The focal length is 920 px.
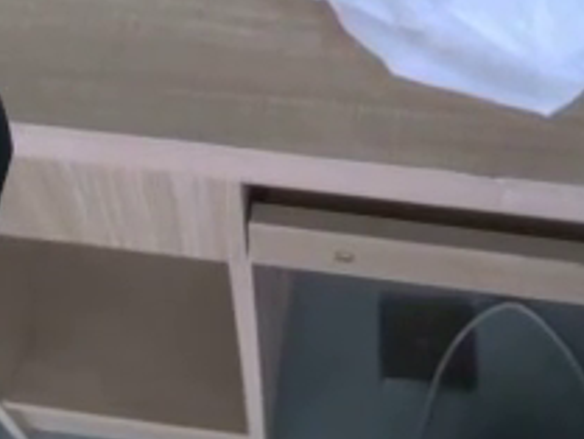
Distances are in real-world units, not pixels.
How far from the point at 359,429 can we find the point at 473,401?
133 mm

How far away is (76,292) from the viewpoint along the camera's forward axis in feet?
3.234

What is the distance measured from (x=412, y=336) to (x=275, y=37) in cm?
70.4

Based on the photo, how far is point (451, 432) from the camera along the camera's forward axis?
1034 mm

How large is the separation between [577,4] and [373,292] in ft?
2.618

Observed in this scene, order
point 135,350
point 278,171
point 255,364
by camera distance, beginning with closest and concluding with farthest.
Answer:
point 278,171
point 255,364
point 135,350

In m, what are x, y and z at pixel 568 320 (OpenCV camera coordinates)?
(0.327, 0.118, 1.110)

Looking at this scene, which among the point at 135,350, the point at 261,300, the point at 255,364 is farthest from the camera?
the point at 135,350

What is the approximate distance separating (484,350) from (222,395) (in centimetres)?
32.2

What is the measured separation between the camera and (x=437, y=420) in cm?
103.9

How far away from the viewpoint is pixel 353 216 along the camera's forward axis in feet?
1.600

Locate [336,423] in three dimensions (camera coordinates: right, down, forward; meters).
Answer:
(0.049, 0.224, 1.036)

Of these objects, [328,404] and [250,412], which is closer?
[250,412]

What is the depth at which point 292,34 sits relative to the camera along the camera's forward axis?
1.432 feet

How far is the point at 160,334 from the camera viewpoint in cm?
97.1

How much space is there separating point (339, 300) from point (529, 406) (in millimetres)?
244

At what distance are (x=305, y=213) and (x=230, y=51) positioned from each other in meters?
0.102

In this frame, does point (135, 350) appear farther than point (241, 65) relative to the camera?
Yes

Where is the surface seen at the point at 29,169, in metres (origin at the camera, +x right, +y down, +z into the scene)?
(-0.131, -0.025, 0.459)

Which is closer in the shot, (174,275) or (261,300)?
(261,300)

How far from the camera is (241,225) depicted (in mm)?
489

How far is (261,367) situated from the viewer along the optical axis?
2.388 feet

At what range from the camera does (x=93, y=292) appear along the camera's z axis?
0.987 m
